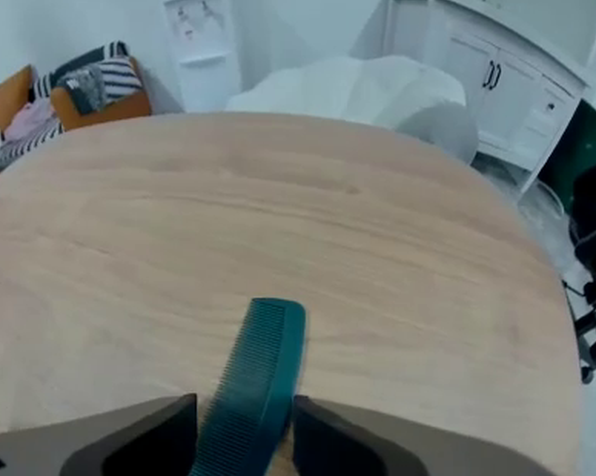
Depth estimate for the spot at pixel [109, 172], please.
8.7 inches from the camera.
Where along the depth axis is the spot at pixel [421, 358], counting from the camera?
Approximately 4.5 inches.
How much further from the lens than the spot at pixel [188, 283] is the spot at pixel [225, 234]?
That's about 1.2 inches.
Report the depth value at the spot at pixel [298, 185].
Close to 8.0 inches.
From the camera, how far is the spot at pixel [415, 404]?
Depth: 3.8 inches.
I'd like the distance from the camera to the spot at pixel [304, 353].
The spot at pixel [304, 353] sits about 4.3 inches away.
Quick check: how far is the spot at pixel [421, 358] from the spot at pixel [225, 234]?
approx 5.7 inches
